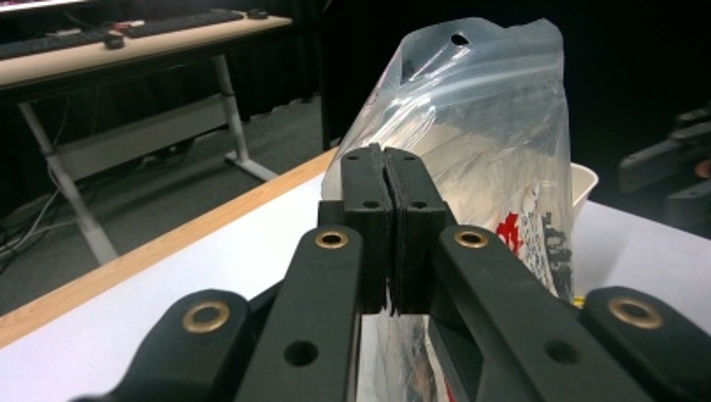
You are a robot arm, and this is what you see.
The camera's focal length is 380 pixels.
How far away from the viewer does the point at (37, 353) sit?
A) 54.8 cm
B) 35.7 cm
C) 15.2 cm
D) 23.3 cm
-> B
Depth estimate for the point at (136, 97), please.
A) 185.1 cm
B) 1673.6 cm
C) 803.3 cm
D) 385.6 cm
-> A
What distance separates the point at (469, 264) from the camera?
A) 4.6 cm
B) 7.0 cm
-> B
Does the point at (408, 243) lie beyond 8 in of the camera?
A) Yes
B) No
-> B
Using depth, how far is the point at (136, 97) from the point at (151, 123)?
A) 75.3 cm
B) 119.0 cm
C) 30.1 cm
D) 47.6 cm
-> C
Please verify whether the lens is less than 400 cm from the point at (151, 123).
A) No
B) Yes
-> B
